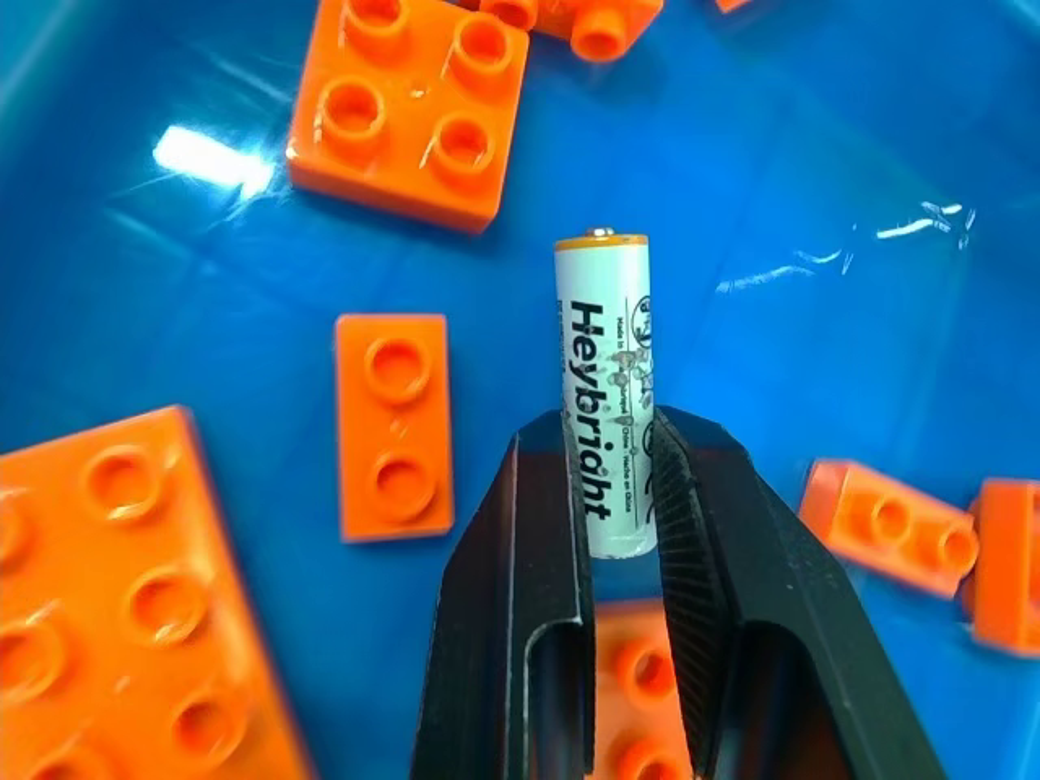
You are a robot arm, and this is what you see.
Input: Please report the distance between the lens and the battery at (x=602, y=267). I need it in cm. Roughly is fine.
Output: 9 centimetres
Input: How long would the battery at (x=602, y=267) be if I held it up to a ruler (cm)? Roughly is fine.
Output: 5 centimetres
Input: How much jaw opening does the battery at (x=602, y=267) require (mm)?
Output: 13 millimetres
